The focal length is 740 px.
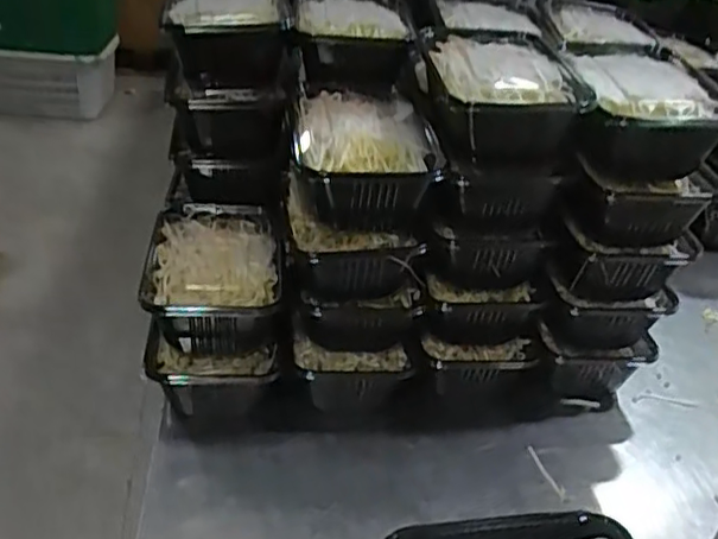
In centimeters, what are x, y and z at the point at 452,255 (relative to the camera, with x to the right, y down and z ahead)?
(8.4, -1.2, 66.0)

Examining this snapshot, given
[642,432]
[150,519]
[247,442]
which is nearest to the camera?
[150,519]

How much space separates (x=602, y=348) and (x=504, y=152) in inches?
9.59

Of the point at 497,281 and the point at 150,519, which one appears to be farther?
the point at 497,281

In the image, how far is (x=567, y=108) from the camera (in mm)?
563

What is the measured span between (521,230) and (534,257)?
3.4 cm

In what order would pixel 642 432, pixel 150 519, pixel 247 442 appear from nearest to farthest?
pixel 150 519 → pixel 247 442 → pixel 642 432

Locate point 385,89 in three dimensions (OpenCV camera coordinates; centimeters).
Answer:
(2.5, -17.0, 69.9)

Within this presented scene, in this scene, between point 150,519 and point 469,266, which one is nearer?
point 150,519

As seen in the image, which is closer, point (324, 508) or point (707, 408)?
point (324, 508)

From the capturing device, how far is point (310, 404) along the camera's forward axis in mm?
697

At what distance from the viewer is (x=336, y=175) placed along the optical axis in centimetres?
55.1

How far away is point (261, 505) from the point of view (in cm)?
60.8

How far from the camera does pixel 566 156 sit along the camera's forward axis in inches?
23.45

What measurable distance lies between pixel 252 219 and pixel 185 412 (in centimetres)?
19.8

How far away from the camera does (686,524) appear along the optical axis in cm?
63.5

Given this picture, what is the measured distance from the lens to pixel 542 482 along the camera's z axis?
0.651 m

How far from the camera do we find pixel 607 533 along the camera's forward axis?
533 millimetres

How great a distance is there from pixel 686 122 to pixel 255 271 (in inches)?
14.85

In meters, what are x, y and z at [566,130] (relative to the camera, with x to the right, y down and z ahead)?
(0.161, -0.108, 0.574)

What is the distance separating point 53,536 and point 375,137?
1275 mm

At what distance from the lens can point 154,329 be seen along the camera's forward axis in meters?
0.665

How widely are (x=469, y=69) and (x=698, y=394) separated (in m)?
0.434
